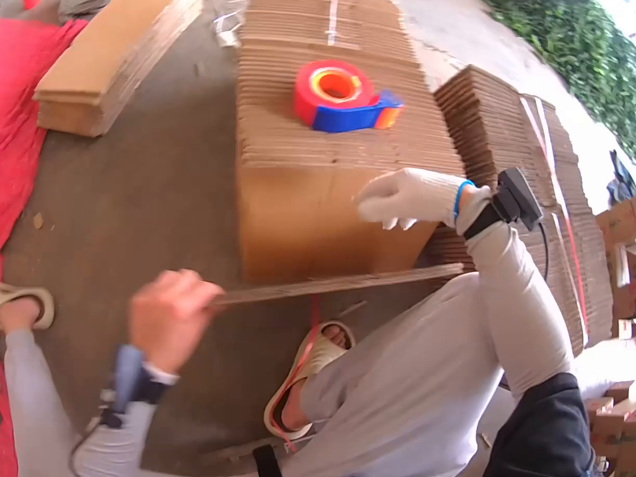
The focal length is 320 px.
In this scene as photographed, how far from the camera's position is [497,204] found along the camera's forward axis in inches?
11.95

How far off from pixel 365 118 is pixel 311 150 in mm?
105

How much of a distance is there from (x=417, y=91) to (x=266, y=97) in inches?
11.97

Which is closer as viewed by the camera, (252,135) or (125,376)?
(125,376)

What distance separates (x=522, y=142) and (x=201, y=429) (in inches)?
37.46

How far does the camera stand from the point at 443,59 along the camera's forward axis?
1.114 metres

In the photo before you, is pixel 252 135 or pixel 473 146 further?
pixel 473 146

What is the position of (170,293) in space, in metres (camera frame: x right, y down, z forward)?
(-0.152, 0.058, 0.303)

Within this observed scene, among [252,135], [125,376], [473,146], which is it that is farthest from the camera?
[473,146]

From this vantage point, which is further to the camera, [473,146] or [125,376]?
[473,146]

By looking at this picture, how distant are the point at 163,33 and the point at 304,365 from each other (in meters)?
0.996

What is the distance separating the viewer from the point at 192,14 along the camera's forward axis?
0.856m

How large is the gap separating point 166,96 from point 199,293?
732 millimetres

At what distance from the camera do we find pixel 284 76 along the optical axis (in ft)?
1.686

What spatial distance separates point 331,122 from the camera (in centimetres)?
47.9

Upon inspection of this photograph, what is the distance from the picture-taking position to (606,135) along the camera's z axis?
127.7 cm

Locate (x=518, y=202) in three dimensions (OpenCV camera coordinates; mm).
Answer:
(219, -37, 296)

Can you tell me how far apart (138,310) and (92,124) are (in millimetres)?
641

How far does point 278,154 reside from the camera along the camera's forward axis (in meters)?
0.468

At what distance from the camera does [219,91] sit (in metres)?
0.857

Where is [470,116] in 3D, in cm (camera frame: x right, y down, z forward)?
(35.1, -27.4, 63.3)

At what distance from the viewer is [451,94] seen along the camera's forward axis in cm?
66.3

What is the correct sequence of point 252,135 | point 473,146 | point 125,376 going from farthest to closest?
point 473,146 → point 252,135 → point 125,376
